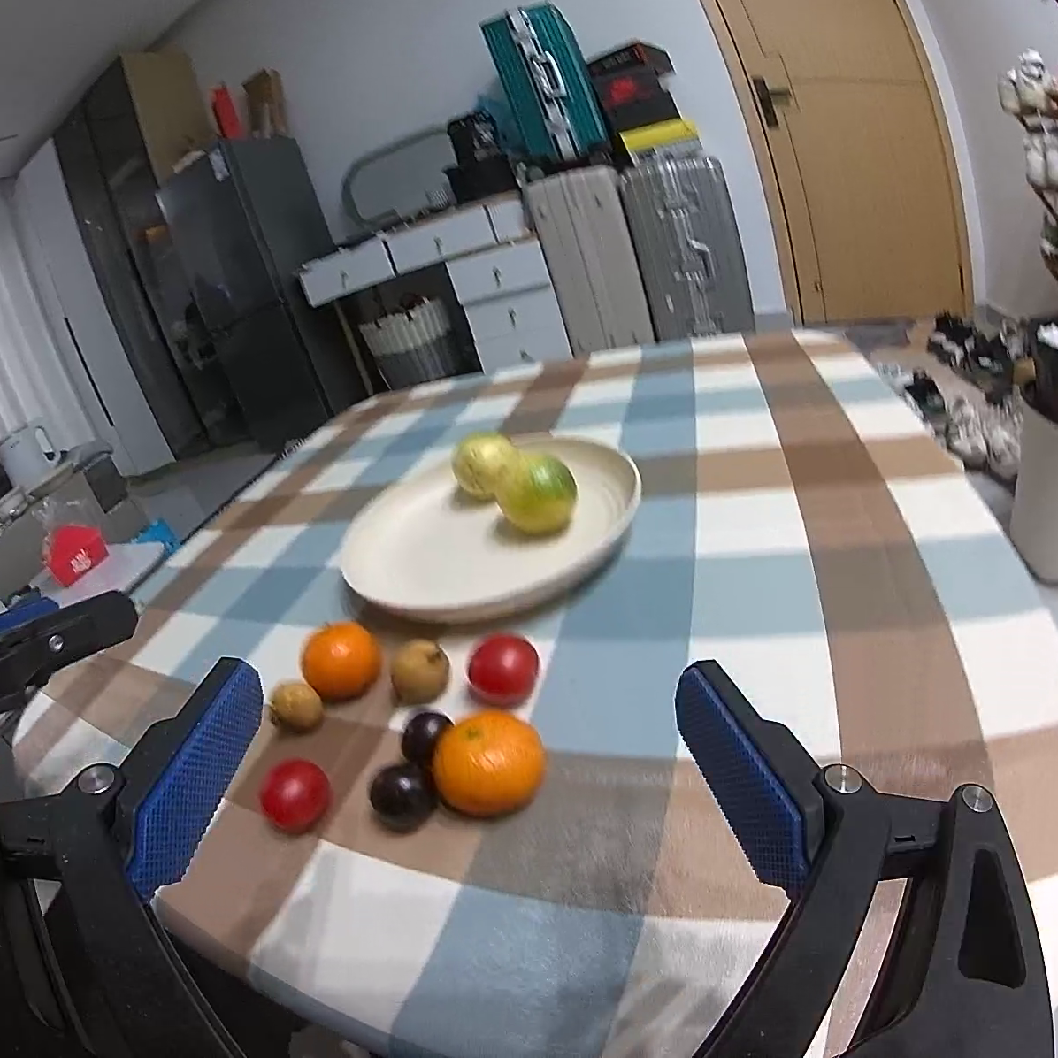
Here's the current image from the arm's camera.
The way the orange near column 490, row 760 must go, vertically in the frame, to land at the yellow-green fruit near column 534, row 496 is up.
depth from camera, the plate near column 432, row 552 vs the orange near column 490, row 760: farther
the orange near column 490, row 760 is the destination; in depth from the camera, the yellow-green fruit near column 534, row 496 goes closer
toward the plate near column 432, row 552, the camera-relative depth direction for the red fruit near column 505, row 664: farther
